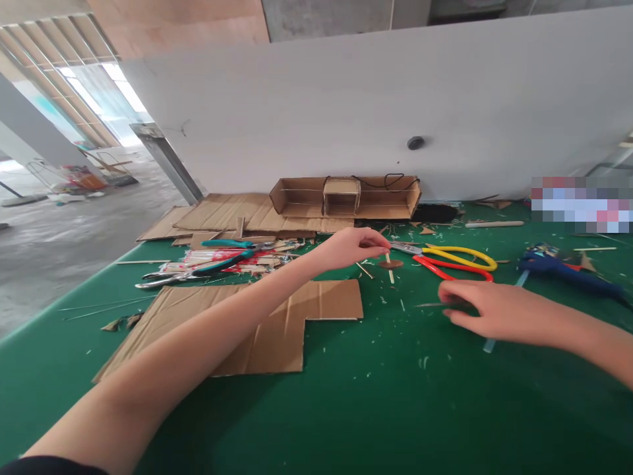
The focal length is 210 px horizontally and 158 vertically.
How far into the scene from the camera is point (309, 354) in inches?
9.95

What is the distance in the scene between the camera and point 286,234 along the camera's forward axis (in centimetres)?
47.5

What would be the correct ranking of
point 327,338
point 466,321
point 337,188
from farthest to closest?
point 337,188 → point 327,338 → point 466,321

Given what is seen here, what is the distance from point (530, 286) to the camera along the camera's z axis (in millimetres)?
288

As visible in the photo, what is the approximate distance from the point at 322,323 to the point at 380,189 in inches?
14.37

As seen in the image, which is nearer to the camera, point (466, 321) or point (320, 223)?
point (466, 321)

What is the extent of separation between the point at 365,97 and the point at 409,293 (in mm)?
652

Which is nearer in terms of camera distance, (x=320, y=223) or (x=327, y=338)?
(x=327, y=338)

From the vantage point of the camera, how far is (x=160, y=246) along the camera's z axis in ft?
1.641

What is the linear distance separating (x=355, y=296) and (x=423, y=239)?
9.14 inches

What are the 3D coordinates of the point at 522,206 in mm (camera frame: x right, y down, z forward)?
(528, -104, 494)

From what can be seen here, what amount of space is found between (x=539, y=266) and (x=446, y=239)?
149mm

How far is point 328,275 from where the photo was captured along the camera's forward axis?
374 mm

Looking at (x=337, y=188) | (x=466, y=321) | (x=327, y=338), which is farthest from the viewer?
(x=337, y=188)

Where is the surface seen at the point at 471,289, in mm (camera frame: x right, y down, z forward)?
(185, 83, 235)

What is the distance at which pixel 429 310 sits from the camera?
28.4 cm

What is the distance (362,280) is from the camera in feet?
1.131

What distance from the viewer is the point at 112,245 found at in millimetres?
2024

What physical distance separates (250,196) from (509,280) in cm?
61.8

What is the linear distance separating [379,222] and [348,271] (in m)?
0.197

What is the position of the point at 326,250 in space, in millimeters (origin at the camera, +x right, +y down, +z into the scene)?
(15, 23, 273)

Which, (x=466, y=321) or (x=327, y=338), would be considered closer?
(x=466, y=321)

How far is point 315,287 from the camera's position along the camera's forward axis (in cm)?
33.5
